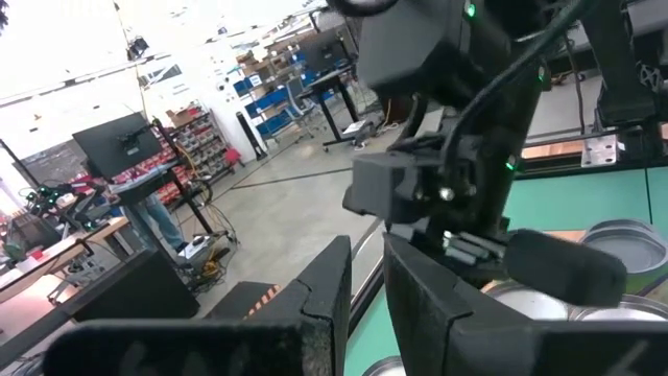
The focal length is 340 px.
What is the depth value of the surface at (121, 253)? ~2.69 metres
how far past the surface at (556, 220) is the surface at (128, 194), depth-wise ~2.12 metres
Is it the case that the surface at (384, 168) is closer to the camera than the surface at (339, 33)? Yes
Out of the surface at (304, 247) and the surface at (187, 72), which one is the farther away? The surface at (187, 72)
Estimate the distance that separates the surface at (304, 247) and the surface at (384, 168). ~2.69 metres
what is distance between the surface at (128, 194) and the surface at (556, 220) ~2.91 metres
